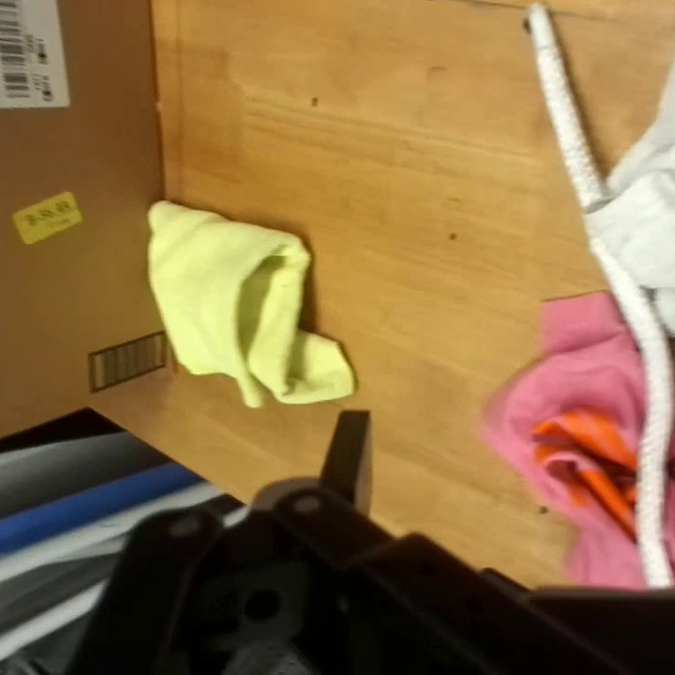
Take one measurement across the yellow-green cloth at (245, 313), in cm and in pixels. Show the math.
Actual span ~ 16.4 cm
Endpoints: (208, 212), (276, 398)
Span in pixels = sqrt((276 - 208)**2 + (398 - 212)**2) = 198 px
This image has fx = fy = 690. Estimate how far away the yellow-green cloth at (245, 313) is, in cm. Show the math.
Depth = focal length * actual span / span in pixels = 690 * 16.4 / 198 = 57.2 cm
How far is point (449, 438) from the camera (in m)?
0.511
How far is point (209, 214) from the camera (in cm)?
56.8
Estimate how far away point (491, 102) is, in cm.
42.4
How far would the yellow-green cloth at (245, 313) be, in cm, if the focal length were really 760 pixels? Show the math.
Depth = focal length * actual span / span in pixels = 760 * 16.4 / 198 = 62.9 cm
